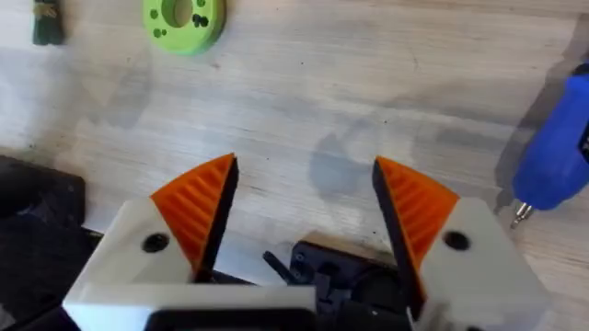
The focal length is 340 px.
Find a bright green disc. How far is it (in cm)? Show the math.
Position in the image: (182, 27)
Edges: (144, 27), (222, 27)
Size in the image = 222 - 144 = 78 px
True size ≈ 8.5 cm
Depth = focal length · true size / size in the image = 340 · 8.5 / 78 = 37.1 cm
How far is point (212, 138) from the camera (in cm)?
37.7
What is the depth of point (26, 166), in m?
0.463
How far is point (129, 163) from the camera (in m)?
0.418
